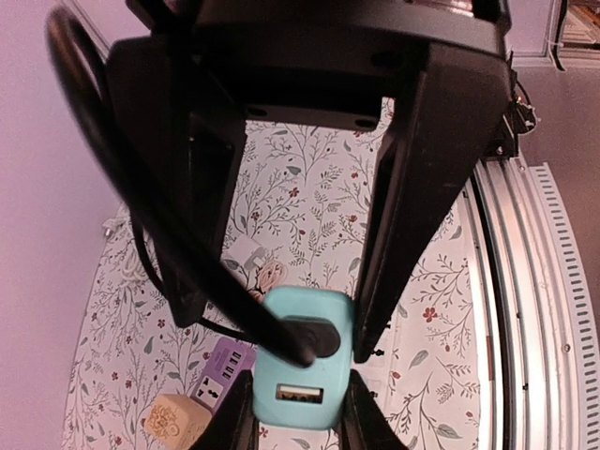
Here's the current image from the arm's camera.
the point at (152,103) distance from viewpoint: 6.3 cm
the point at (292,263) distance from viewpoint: 46.5 cm
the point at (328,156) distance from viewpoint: 55.2 cm
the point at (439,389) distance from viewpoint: 31.5 cm
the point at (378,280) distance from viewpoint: 7.2 cm
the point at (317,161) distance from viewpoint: 55.2 cm
